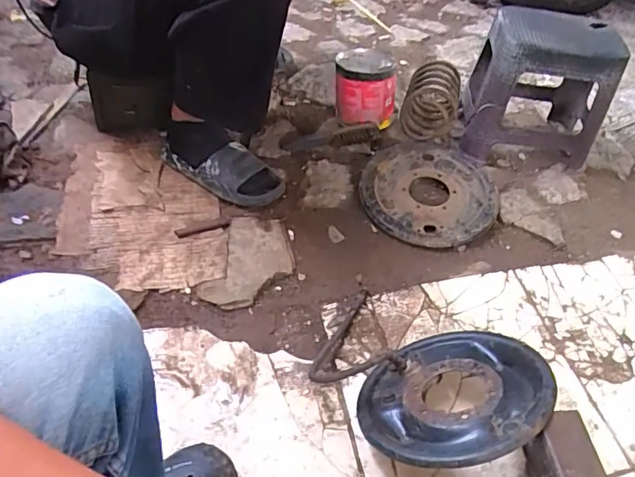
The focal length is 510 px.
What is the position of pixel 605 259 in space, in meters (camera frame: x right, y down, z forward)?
(0.600, 0.045, 1.019)

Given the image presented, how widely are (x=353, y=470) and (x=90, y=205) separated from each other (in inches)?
27.48

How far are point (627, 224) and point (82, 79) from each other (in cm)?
129.1

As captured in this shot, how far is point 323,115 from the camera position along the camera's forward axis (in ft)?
4.42

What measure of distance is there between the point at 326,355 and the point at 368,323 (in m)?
0.10

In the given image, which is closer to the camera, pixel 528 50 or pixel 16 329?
pixel 16 329

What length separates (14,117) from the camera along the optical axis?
117.0 cm

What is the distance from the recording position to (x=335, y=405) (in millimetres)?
800

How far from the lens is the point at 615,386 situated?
0.83 metres

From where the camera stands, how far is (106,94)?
1.08 m

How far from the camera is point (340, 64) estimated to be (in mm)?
1245

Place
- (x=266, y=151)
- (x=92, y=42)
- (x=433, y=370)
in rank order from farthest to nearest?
1. (x=266, y=151)
2. (x=92, y=42)
3. (x=433, y=370)

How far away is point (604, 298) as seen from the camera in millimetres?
951

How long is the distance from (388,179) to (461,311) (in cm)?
35.6

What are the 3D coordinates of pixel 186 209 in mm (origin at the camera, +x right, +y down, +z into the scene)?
(-264, -58, 1058)

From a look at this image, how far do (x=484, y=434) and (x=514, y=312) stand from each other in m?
0.36

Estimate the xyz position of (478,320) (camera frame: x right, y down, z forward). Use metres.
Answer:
(0.297, 0.151, 0.917)

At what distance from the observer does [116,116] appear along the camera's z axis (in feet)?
3.80

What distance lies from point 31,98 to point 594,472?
4.345 feet

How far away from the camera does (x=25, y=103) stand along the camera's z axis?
1.20m

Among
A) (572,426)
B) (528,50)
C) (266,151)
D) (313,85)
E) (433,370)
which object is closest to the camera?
(572,426)

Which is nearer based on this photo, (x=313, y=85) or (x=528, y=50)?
(x=528, y=50)

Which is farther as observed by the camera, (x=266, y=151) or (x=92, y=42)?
(x=266, y=151)
